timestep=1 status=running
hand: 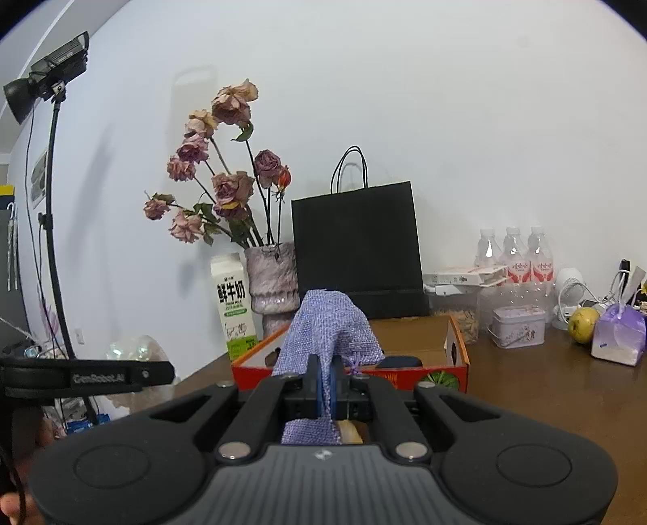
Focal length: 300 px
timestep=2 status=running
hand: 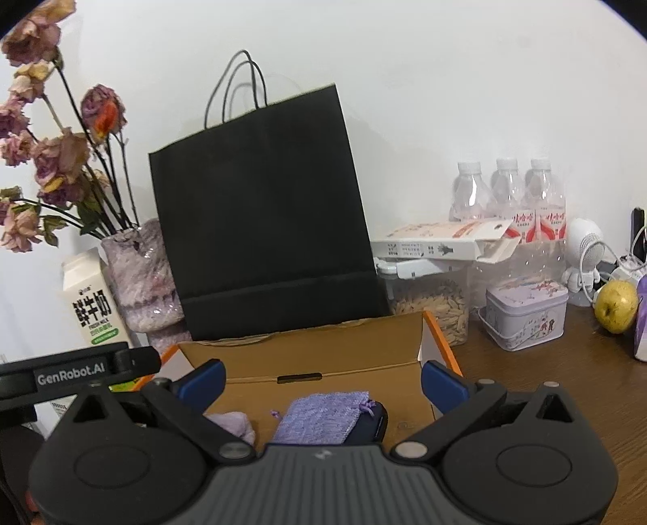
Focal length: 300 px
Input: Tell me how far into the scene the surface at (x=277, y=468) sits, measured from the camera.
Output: Approximately 5.0 centimetres.
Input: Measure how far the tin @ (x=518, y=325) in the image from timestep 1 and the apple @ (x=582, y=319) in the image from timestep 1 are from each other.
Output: Approximately 13.7 centimetres.
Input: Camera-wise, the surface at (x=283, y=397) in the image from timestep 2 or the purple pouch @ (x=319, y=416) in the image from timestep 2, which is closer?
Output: The purple pouch @ (x=319, y=416) in the image from timestep 2.
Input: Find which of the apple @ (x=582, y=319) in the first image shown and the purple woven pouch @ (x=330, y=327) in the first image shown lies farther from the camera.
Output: The apple.
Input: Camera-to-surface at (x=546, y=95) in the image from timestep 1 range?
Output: Approximately 45.7 centimetres.
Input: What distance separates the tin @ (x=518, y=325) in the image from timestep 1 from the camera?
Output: Approximately 47.5 centimetres.
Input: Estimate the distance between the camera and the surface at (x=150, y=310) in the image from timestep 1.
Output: Approximately 93.7 centimetres.
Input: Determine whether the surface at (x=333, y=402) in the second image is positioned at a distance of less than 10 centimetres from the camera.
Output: No.
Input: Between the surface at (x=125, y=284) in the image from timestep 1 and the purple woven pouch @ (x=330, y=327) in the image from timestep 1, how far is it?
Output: Approximately 111.9 centimetres.
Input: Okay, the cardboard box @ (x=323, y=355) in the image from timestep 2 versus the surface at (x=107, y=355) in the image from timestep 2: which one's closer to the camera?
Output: The surface at (x=107, y=355) in the image from timestep 2.
